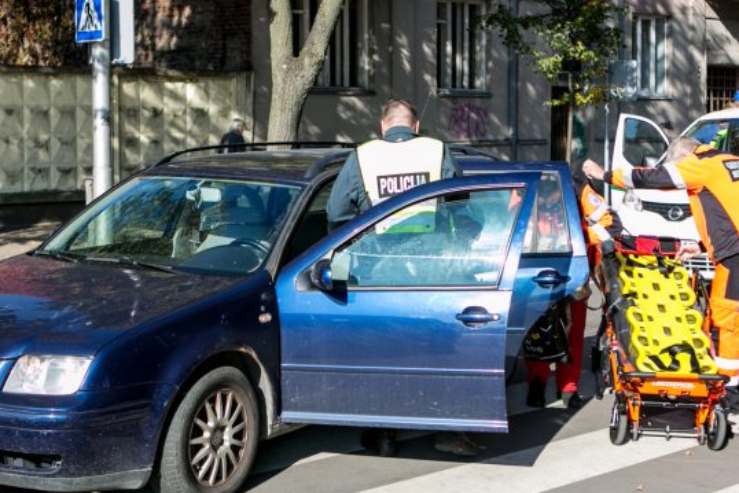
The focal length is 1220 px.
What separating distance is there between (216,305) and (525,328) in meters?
1.73

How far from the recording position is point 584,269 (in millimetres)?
6784

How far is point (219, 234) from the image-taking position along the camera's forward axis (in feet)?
21.1

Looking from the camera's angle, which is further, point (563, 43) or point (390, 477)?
point (563, 43)

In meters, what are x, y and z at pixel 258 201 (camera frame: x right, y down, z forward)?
(-0.60, -0.24, 6.55)

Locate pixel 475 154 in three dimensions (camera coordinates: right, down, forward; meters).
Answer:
(0.70, -0.61, 8.07)

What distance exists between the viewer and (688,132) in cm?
1017

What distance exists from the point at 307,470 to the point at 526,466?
1192 mm

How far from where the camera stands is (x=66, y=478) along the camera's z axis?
518cm

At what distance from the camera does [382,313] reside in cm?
598

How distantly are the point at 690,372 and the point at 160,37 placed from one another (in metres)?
18.2

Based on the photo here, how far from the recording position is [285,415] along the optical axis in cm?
602

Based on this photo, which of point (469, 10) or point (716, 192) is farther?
point (469, 10)

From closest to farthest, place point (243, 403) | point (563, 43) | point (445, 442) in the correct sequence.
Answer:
point (243, 403), point (445, 442), point (563, 43)

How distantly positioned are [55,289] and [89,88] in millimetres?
14298

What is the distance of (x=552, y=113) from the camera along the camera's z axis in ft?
91.6

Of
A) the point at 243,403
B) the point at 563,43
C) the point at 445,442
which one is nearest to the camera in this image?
the point at 243,403

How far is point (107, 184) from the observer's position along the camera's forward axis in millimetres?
13509

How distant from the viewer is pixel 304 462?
6.56 meters

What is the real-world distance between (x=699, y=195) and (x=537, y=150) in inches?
756

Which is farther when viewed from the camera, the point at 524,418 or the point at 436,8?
the point at 436,8

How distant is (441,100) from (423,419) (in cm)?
1904

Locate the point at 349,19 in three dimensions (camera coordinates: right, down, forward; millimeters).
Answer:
(-383, -4339, 23249)
